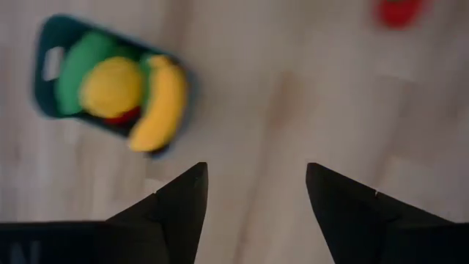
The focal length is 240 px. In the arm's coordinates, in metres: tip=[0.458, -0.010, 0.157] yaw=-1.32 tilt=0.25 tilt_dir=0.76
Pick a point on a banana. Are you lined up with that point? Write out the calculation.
Banana: at (159, 103)
Going straight down, the gripper lands at: (263, 132)
Gap right in the image ≈ -0.091 m
Gap up in the image ≈ 0.033 m
Image right, in the arm's axes = (cos(yaw), sin(yaw)) = (cos(-1.32), sin(-1.32)) = (0.248, -0.969)
Image up, in the arm's axes = (-sin(yaw), cos(yaw)) = (0.969, 0.248)
Move = gap right × image right + gap up × image up = -0.091 × (0.248, -0.969) + 0.033 × (0.969, 0.248) = (0.009, 0.096) m
Goal = tip + move = (0.458, -0.010) + (0.009, 0.096) = (0.467, 0.086) m
Distance to move = √(0.009² + 0.096²) = 0.096 m
Lined up (within 0.02 m)? 0.096 ≥ 0.02, so no
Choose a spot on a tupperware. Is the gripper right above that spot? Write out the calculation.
Tupperware: at (48, 88)
Going straight down, the gripper lands at: (263, 132)
Gap right in the image ≈ -0.220 m
Gap up in the image ≈ 0.049 m
Image right, in the arm's axes = (cos(yaw), sin(yaw)) = (cos(-1.32), sin(-1.32)) = (0.248, -0.969)
Image up, in the arm's axes = (-sin(yaw), cos(yaw)) = (0.969, 0.248)
Move = gap right × image right + gap up × image up = -0.220 × (0.248, -0.969) + 0.049 × (0.969, 0.248) = (-0.007, 0.225) m
Goal = tip + move = (0.458, -0.010) + (-0.007, 0.225) = (0.451, 0.215) m
Distance to move = √((-0.007)² + 0.225²) = 0.225 m
Lined up (within 0.02 m)? 0.225 ≥ 0.02, so no
